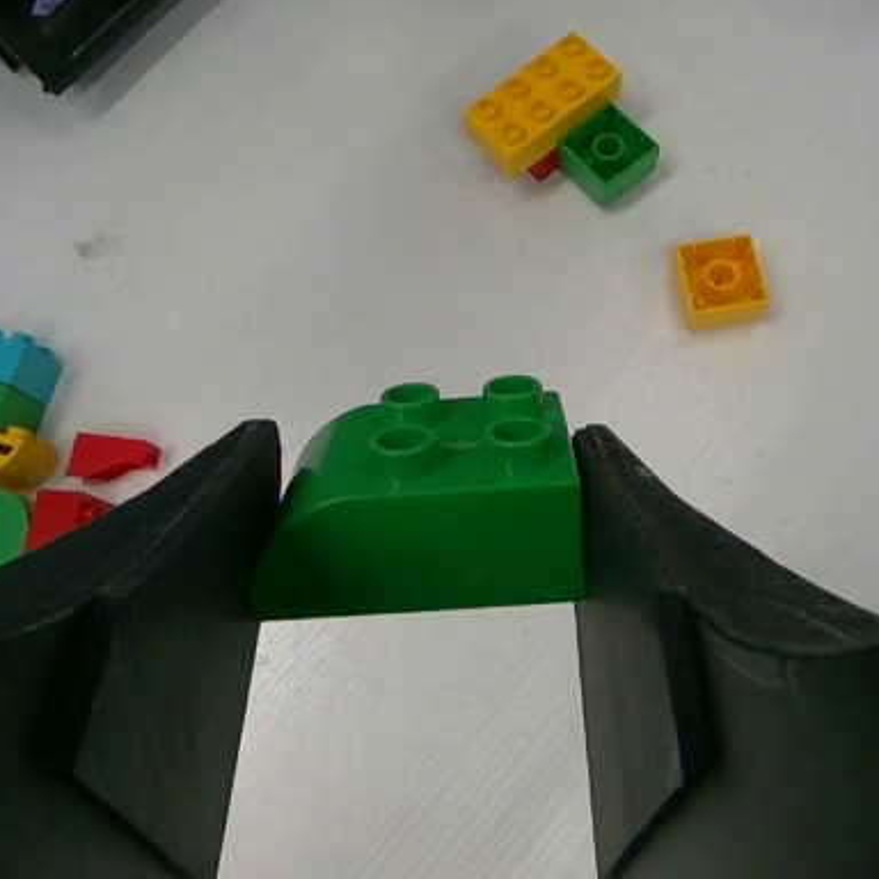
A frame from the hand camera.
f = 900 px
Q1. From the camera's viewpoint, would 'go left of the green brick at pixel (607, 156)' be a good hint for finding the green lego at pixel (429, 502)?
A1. yes

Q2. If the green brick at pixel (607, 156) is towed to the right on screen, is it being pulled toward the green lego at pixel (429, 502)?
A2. no

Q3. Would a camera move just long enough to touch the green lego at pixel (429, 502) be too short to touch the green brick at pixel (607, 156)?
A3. yes

